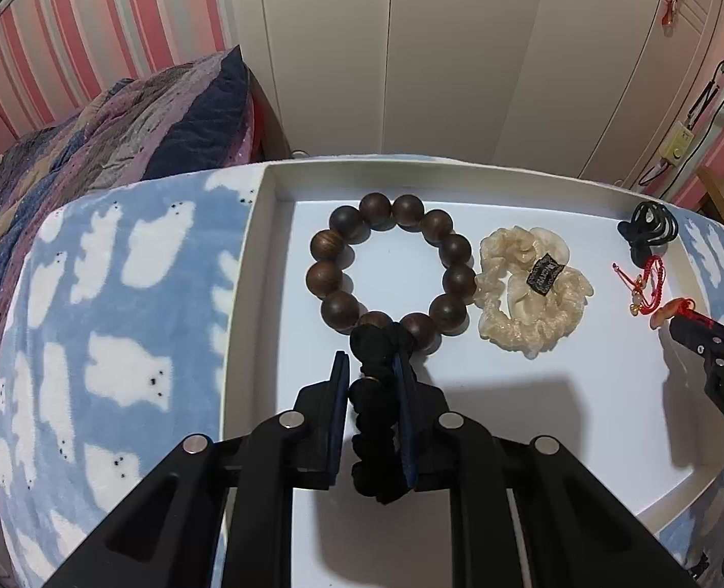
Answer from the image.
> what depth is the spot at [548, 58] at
around 0.596 metres
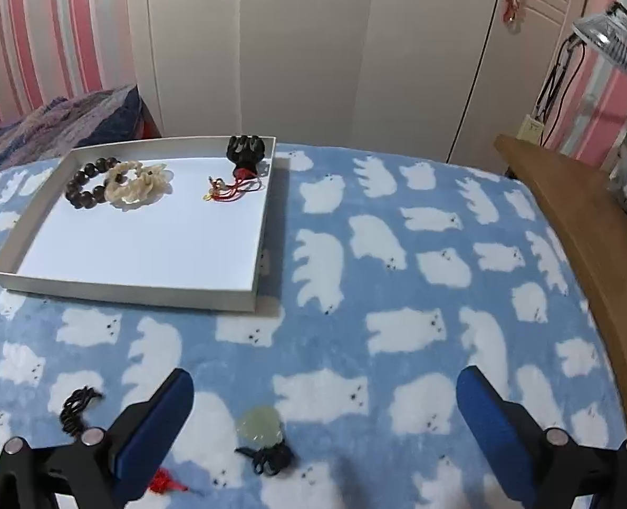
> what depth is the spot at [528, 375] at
around 0.246 metres
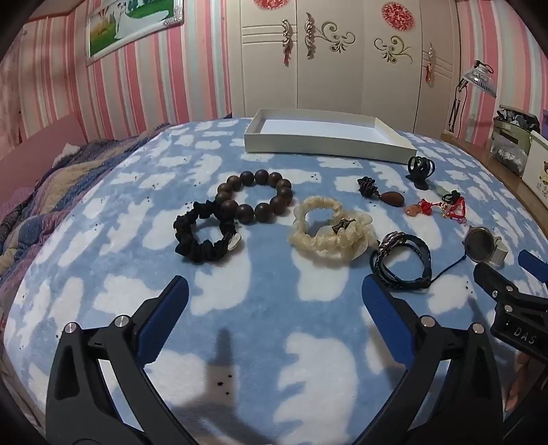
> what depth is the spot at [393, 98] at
around 1.014 metres
